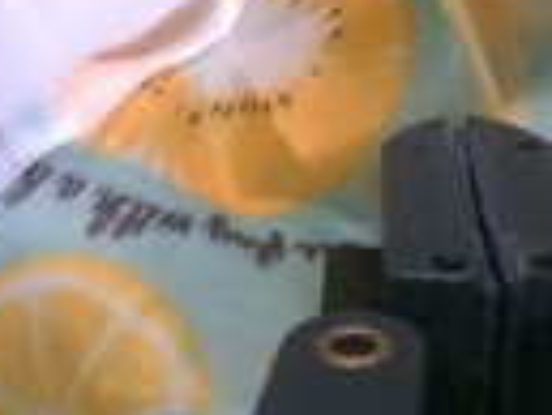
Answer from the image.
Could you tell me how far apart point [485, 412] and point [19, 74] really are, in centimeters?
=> 15.7 centimetres or so.
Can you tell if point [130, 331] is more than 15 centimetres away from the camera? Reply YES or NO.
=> NO
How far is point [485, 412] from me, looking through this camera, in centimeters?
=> About 8.3 centimetres from the camera.
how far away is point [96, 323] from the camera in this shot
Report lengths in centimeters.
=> Close to 9.5 centimetres.
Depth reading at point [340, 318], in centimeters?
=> Maybe 7.5 centimetres.
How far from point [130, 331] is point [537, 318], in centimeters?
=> Around 4.0 centimetres, point to point.
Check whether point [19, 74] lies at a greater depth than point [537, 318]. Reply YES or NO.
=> YES
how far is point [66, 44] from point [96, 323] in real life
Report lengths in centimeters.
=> That's roughly 13.3 centimetres.
